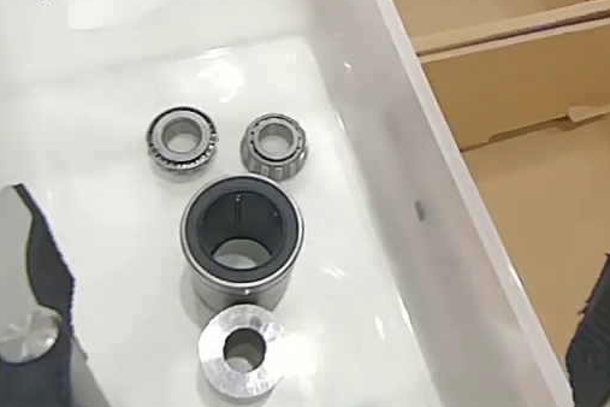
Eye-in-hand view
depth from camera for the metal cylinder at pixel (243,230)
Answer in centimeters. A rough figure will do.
28 cm

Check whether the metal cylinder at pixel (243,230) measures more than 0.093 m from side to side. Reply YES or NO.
NO

